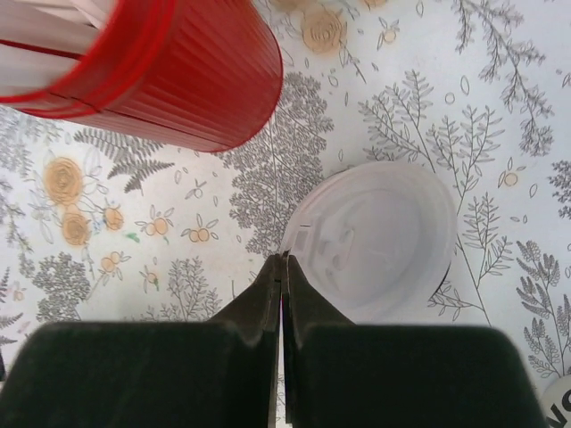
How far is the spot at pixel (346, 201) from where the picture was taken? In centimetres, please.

It's about 15.6 cm away.

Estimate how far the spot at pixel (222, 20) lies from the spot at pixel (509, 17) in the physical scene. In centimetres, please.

Just about 17.4 cm.

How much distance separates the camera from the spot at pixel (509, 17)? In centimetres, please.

About 20.6 cm.

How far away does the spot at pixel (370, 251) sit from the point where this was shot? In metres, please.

0.167 m from the camera.

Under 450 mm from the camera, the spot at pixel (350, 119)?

yes

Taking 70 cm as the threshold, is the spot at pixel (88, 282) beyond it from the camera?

no

